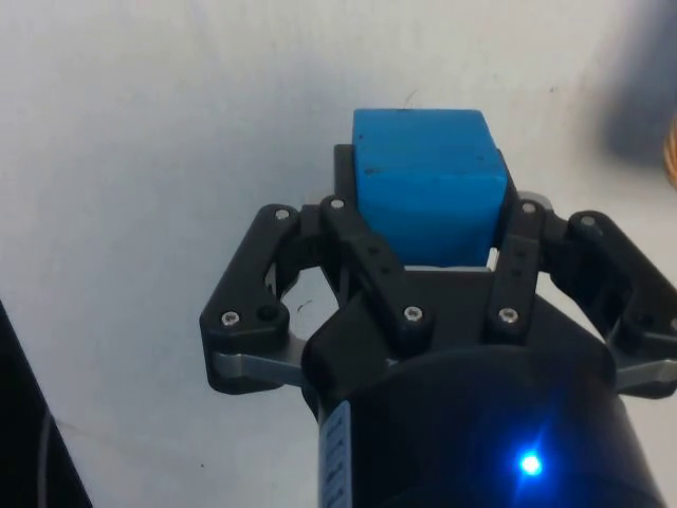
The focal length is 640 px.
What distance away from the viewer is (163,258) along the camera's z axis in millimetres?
457

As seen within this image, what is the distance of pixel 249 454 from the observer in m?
0.581

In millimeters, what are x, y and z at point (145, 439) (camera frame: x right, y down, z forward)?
(-173, 154, 574)

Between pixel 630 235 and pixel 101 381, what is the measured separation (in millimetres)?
419

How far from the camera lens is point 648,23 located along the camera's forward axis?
351 mm

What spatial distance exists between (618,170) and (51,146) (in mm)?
355

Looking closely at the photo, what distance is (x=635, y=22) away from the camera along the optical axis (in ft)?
1.150

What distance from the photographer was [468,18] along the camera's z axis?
13.89 inches

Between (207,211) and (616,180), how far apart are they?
263 mm

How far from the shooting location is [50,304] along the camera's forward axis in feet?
1.592

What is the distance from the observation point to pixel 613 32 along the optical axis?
354 mm

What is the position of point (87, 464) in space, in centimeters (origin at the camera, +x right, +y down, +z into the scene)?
(-23.3, 18.3, 59.7)

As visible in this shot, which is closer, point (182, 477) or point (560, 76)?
point (560, 76)

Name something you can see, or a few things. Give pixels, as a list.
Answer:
- blue cube [428,179]

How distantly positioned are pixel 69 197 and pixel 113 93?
0.085 m

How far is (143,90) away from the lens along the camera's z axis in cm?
38.4

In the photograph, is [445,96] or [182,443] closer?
[445,96]

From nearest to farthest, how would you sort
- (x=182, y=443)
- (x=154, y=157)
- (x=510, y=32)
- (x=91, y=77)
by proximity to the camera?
(x=510, y=32) < (x=91, y=77) < (x=154, y=157) < (x=182, y=443)
